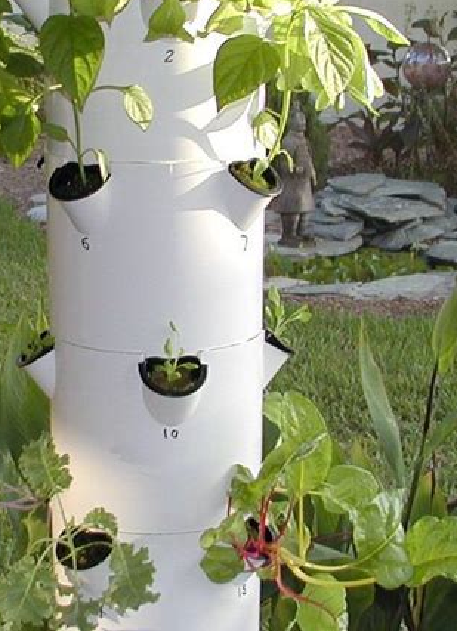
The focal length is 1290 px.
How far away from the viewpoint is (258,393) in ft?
2.24

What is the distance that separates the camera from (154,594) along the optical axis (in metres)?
0.63

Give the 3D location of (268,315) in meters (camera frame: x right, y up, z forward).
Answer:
(0.02, 0.00, 0.79)

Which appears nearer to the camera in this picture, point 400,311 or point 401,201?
point 400,311

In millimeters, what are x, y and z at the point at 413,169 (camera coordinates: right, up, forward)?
(659, 522, 4600)

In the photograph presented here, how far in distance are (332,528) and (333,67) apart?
63 centimetres

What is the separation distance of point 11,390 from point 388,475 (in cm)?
99

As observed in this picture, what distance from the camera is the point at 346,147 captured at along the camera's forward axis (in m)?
5.03

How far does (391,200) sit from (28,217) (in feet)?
3.93

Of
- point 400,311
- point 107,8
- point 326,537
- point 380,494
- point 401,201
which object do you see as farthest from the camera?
point 401,201

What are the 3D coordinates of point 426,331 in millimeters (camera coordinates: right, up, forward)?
(445, -36, 2908)

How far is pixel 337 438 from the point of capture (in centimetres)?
226

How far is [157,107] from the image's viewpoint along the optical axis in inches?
24.3

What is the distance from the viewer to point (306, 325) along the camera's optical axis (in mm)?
2976

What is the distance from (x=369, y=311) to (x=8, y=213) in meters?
1.56

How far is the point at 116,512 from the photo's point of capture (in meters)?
0.66

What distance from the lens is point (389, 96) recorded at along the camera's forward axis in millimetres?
4756

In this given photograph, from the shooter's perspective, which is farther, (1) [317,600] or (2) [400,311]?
(2) [400,311]

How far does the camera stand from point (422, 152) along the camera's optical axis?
4.61 meters

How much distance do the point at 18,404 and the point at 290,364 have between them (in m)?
1.55

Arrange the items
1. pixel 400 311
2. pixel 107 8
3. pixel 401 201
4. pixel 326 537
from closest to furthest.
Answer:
pixel 107 8, pixel 326 537, pixel 400 311, pixel 401 201

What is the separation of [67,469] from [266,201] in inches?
6.7

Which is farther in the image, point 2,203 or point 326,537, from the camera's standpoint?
point 2,203
